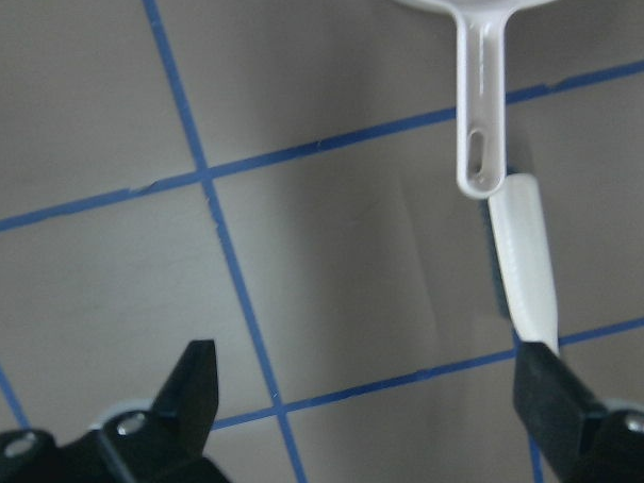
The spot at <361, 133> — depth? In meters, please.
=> 0.412 m
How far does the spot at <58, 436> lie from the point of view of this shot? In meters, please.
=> 0.448 m
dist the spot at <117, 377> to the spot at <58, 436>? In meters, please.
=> 0.081 m
